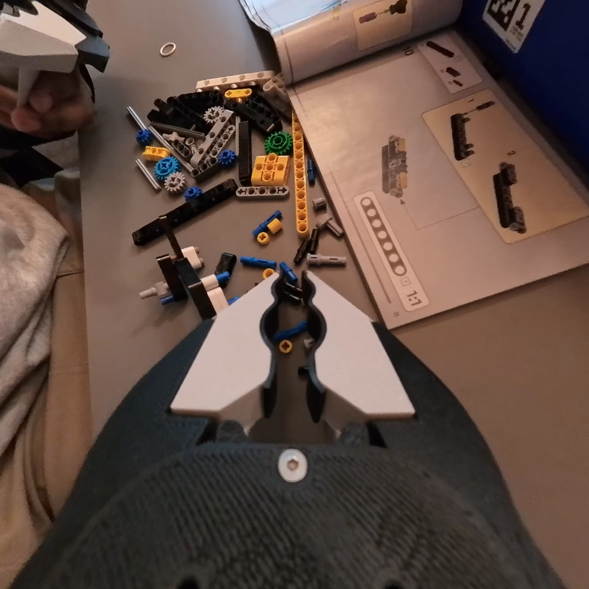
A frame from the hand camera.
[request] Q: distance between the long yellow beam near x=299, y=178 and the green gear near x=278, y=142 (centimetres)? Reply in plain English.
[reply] The long yellow beam near x=299, y=178 and the green gear near x=278, y=142 sit about 3.7 centimetres from each other.
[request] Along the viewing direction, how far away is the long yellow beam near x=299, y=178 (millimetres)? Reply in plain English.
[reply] The camera is separated from the long yellow beam near x=299, y=178 by 173 millimetres.
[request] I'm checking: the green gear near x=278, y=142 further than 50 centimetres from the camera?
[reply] no
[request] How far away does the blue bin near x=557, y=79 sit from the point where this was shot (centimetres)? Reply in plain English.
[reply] The range from the camera to the blue bin near x=557, y=79 is 13.5 centimetres.
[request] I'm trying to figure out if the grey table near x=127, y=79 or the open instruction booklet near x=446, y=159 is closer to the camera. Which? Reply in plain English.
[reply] Of the grey table near x=127, y=79 and the open instruction booklet near x=446, y=159, the one in front from the camera's view is the open instruction booklet.
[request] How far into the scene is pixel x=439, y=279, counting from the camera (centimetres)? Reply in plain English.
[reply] Pixel x=439, y=279 has a depth from the camera of 13.6 centimetres.
